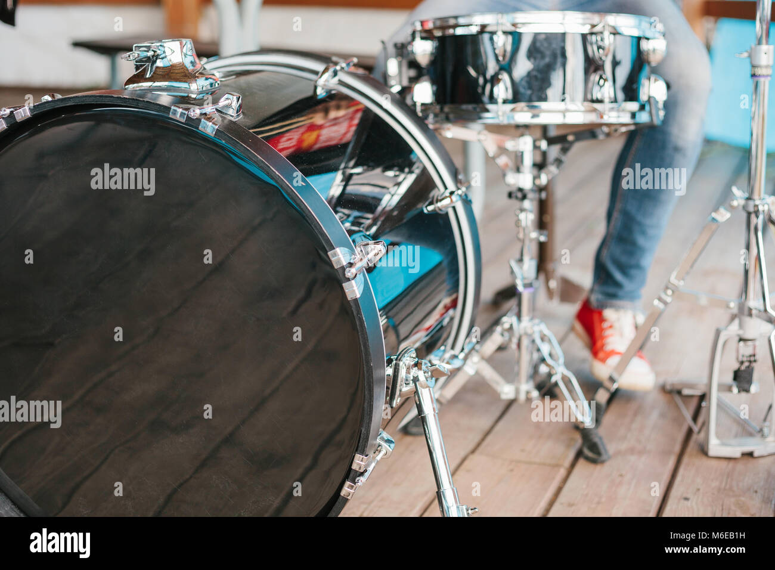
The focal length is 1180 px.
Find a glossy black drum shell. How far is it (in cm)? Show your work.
Position in the image: (371, 191)
Edges: (268, 52), (468, 331)
Apparent size = sqrt((468 - 268)^2 + (331 - 52)^2) = 343 px
Actual size: about 45.8 cm
Distance from the camera = focal length * actual size / apparent size = 1180 * 45.8 / 343 = 157.6 cm
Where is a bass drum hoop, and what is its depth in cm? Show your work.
Position in the image: (412, 139)
Edges: (291, 50), (477, 304)
Apparent size = sqrt((477 - 291)^2 + (304 - 50)^2) = 315 px
Actual size: about 44.3 cm
Distance from the camera = focal length * actual size / apparent size = 1180 * 44.3 / 315 = 165.9 cm
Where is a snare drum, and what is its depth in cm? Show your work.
Position in the image: (535, 67)
Edges: (386, 67), (663, 81)
Apparent size = sqrt((663 - 386)^2 + (81 - 67)^2) = 277 px
Actual size: about 39.0 cm
Distance from the camera = focal length * actual size / apparent size = 1180 * 39.0 / 277 = 166.1 cm
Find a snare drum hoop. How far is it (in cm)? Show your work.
Position in the image: (540, 27)
Edges: (415, 31), (661, 36)
Apparent size = sqrt((661 - 415)^2 + (36 - 31)^2) = 246 px
Actual size: about 34.7 cm
Distance from the camera = focal length * actual size / apparent size = 1180 * 34.7 / 246 = 166.4 cm
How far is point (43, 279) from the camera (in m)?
1.538
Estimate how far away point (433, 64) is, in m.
1.706
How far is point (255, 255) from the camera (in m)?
1.449
